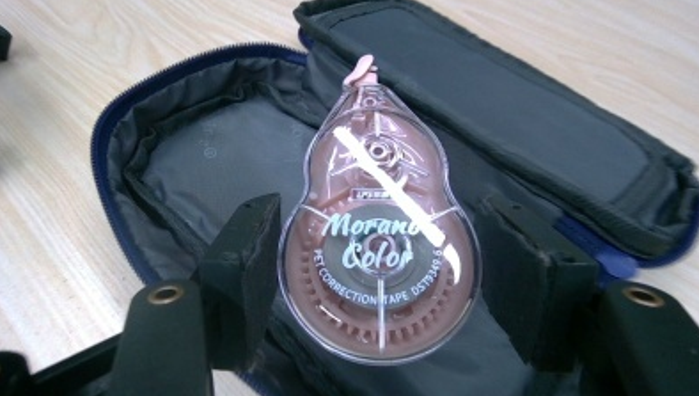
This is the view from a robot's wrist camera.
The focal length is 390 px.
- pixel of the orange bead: no orange bead in view
- nearer to lens (the spot at pixel <13, 292> / the pink correction tape dispenser): pink correction tape dispenser
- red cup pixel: not in this picture
